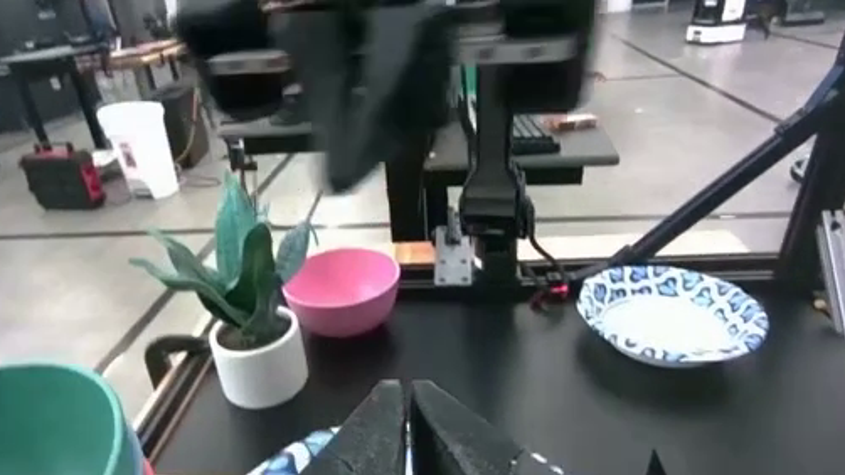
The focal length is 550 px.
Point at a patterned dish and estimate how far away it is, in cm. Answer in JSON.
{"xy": [672, 314], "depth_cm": 63.8}
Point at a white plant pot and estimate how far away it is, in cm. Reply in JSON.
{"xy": [260, 373], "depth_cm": 56.9}
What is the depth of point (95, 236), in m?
3.383
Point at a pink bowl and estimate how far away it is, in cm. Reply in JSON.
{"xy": [342, 287], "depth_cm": 72.5}
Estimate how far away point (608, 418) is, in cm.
52.3
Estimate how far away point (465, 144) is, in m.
1.120
